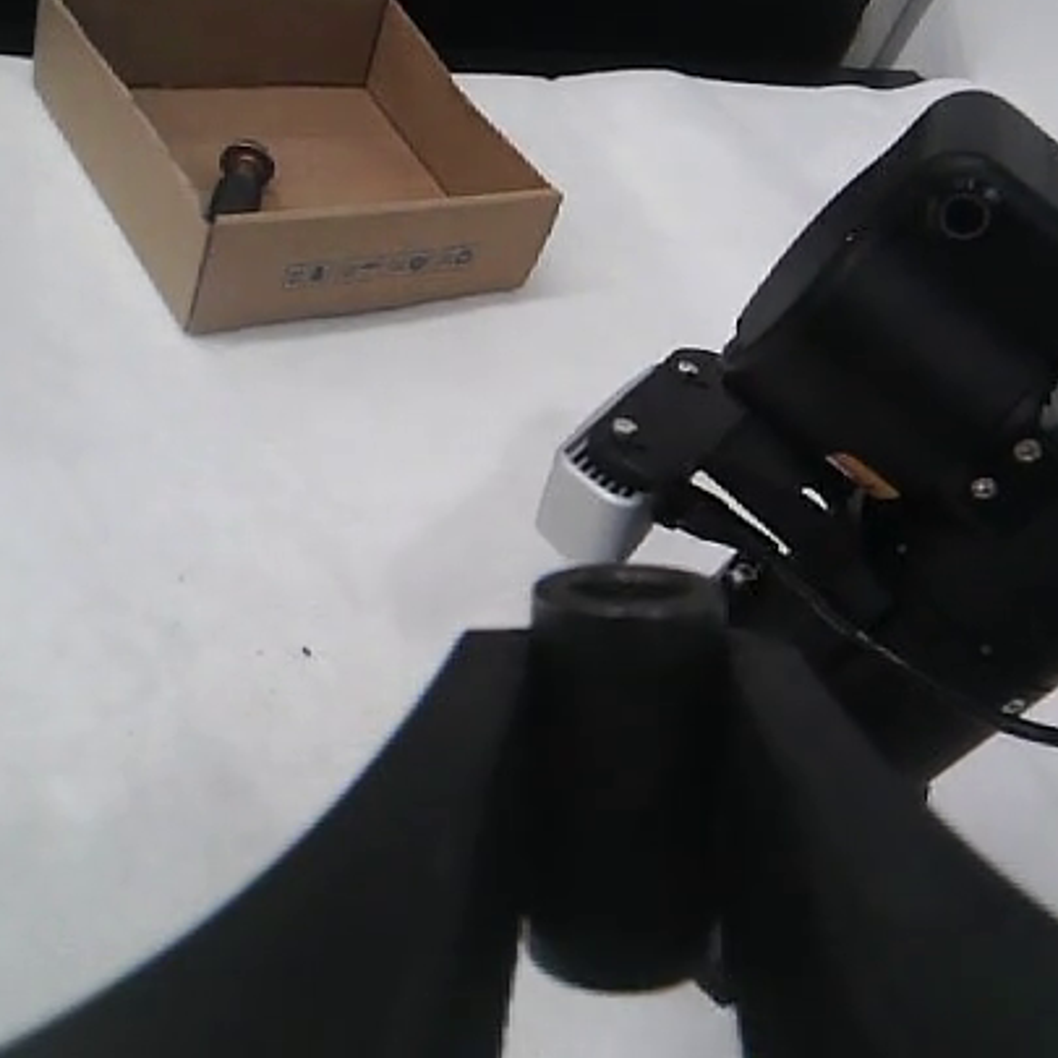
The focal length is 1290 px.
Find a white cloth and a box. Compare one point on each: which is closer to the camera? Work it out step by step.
White cloth: pixel (126, 578), depth ≈ 36.3 cm
Box: pixel (364, 236), depth ≈ 45.7 cm
Compare the depths: 36.3 < 45.7
Closer to the camera: white cloth
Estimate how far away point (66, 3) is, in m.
0.489
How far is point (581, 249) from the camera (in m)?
0.578
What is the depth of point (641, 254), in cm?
59.4
